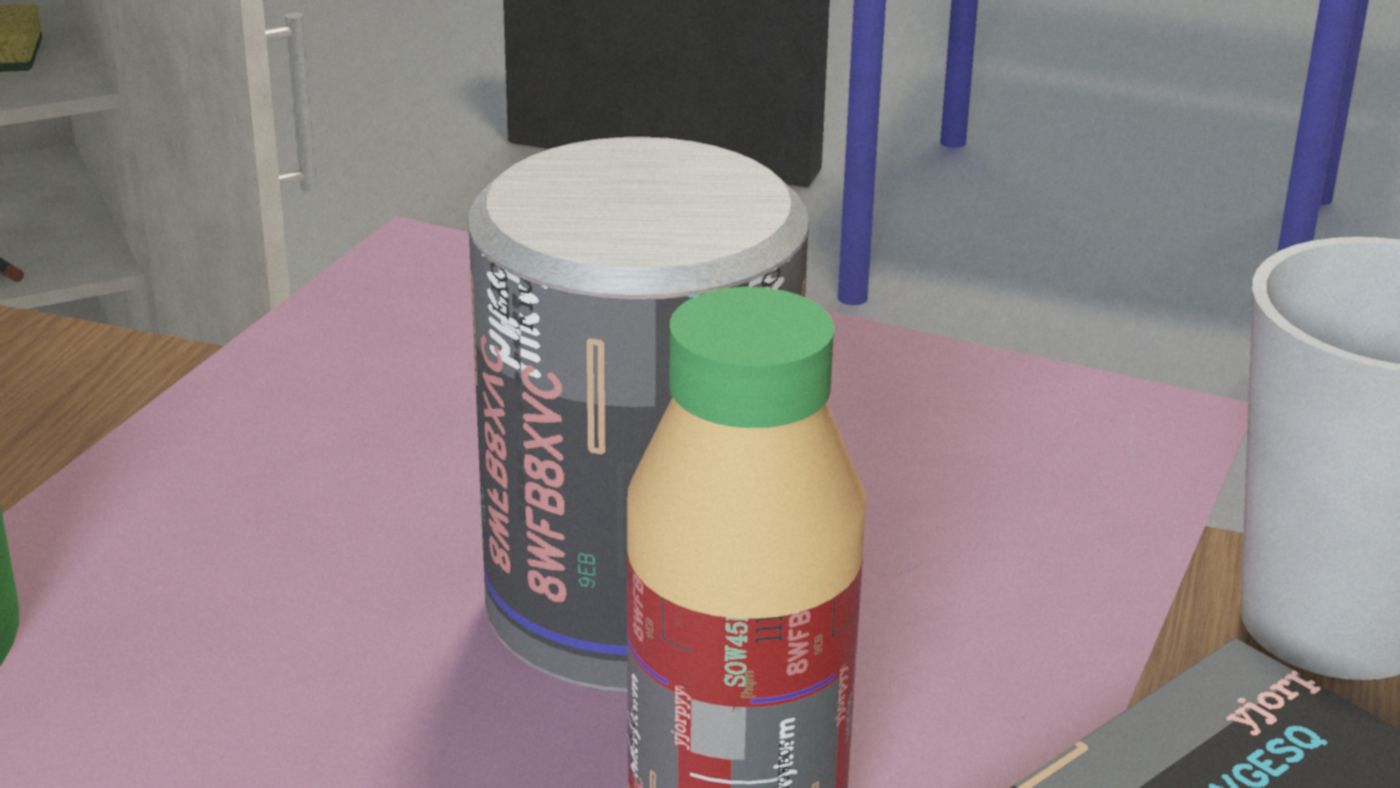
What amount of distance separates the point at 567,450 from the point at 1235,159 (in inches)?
74.75

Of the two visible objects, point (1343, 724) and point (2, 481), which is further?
point (2, 481)

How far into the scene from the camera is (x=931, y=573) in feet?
1.748

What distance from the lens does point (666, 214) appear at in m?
0.455

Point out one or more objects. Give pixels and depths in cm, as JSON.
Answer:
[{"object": "bottle", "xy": [744, 556], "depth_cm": 38.8}]

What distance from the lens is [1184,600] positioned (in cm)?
52.5

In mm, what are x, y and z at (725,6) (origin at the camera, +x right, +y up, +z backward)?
(25, 381, -2091)

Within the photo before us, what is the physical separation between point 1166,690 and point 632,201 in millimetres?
156

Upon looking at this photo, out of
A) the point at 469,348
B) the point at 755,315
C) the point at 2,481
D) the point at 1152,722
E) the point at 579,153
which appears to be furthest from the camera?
the point at 469,348

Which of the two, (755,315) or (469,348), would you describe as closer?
(755,315)

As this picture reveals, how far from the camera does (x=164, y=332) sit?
1.645 meters

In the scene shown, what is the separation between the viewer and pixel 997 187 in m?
2.171

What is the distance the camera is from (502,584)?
1.604 feet

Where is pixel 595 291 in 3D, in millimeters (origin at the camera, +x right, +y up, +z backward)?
(-21, 21, -433)

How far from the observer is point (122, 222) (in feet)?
5.508

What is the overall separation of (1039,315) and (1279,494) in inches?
57.69

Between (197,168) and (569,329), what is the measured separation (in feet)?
3.520

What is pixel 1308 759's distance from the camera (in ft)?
1.435
